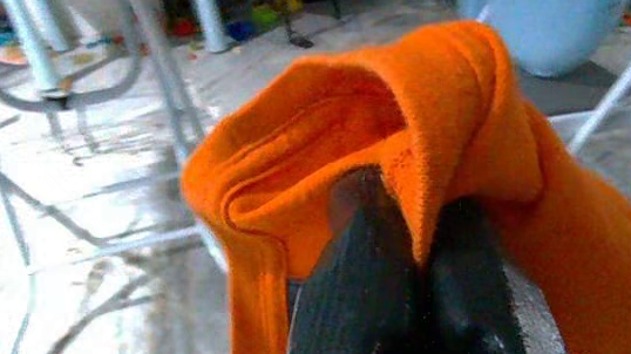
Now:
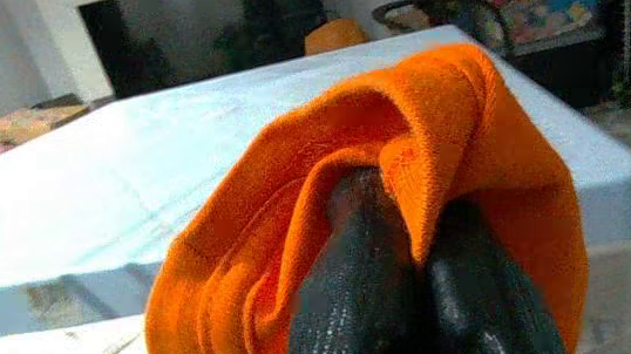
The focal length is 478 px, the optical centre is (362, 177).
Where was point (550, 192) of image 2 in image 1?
on the gripper
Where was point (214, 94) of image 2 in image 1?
out of view
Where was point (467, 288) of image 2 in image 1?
on the gripper
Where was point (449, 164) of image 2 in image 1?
on the gripper
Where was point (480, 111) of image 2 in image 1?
on the gripper
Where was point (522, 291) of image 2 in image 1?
on the gripper
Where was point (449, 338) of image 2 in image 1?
on the gripper
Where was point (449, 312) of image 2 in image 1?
on the gripper
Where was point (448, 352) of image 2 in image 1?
on the gripper
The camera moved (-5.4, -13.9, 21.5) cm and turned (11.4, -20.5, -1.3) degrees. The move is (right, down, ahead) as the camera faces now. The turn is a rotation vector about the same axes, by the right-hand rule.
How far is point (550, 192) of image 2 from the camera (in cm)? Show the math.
Same point in image 1: it moves with the camera, so can't triangulate
Depth by eye ≈ 9.0 cm
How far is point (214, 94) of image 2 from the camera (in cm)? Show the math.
Same point in image 1: out of view, so can't triangulate
Depth by eye ≈ 85.8 cm
